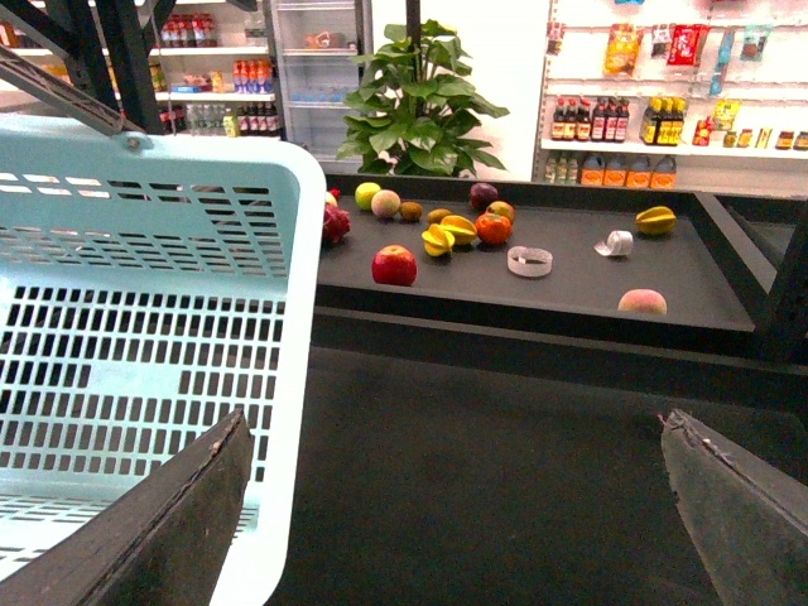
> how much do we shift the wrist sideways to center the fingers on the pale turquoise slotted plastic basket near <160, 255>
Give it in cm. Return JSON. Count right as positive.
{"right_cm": -22.8}
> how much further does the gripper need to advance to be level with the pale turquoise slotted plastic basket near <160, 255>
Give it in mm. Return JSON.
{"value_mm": 336}
